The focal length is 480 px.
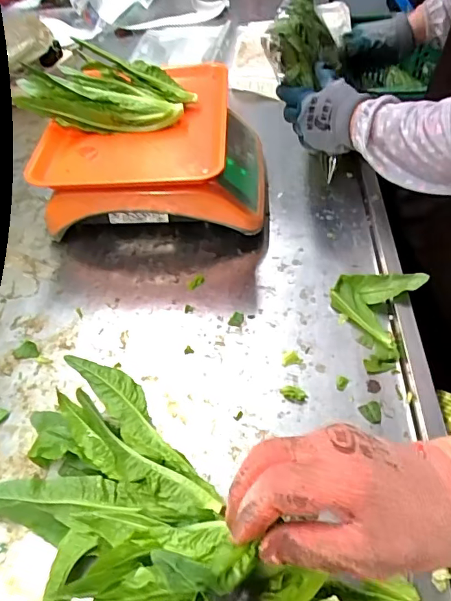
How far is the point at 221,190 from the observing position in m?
0.585

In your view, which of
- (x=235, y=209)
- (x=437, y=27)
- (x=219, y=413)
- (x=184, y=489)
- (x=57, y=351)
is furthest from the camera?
(x=437, y=27)

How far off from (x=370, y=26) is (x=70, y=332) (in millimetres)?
609

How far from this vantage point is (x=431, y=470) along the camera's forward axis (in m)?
0.258

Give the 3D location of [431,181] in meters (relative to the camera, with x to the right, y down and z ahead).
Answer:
(0.226, -0.131, 0.525)

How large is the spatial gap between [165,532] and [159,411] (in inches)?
7.53

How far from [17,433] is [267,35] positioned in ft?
1.764

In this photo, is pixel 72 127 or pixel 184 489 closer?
pixel 184 489

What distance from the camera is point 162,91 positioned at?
0.624 meters

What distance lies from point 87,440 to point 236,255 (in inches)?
12.00

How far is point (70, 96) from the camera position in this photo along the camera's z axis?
633 millimetres

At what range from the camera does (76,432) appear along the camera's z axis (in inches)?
17.12

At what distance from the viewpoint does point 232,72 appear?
91.9 cm

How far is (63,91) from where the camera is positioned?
63.6 cm

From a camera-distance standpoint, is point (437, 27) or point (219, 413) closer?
point (219, 413)

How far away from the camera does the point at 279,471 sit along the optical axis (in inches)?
10.12

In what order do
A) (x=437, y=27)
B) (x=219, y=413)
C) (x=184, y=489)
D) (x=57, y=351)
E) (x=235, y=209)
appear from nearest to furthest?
(x=184, y=489) < (x=219, y=413) < (x=57, y=351) < (x=235, y=209) < (x=437, y=27)

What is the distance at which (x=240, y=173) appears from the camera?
25.82 inches

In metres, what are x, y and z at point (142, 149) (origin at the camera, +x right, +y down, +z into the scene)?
(-0.102, -0.187, 0.593)

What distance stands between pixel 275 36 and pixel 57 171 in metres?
0.310

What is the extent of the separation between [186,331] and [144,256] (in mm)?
153

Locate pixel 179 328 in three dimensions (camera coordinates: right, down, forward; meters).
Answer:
(-0.054, 0.033, 0.554)

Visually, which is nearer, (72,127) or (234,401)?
(234,401)
